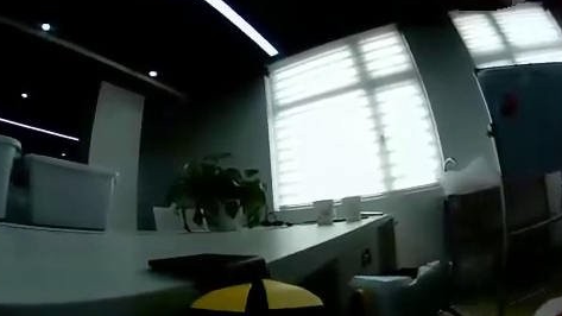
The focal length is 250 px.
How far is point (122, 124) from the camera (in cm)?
295.9
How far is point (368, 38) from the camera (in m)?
2.356
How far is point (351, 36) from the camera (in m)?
2.489
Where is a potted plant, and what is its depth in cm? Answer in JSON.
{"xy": [221, 193], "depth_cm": 97.5}
